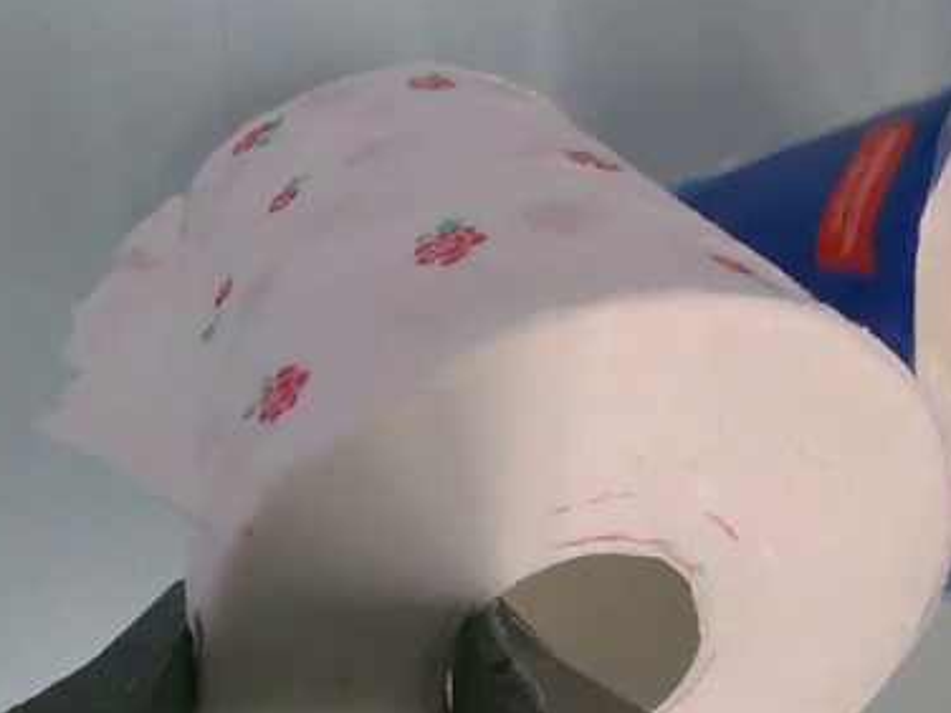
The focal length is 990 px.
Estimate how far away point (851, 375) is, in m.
0.123
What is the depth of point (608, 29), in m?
0.267
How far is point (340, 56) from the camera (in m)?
0.245
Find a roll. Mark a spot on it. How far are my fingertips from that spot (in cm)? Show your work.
Where the fingertips would meet: pixel (330, 600), depth: about 14.9 cm
Roll: pixel (431, 362), depth: about 11.2 cm
Forward = object depth - fingertip depth = 11.2 - 14.9 = -3.7 cm
Right of the fingertips: about 1.2 cm
Down from the fingertips: about -3.1 cm
Distance = sqrt(forward^2 + right^2 + down^2) = sqrt((-3.7)^2 + 1.2^2 + (-3.1)^2) = 5.0 cm
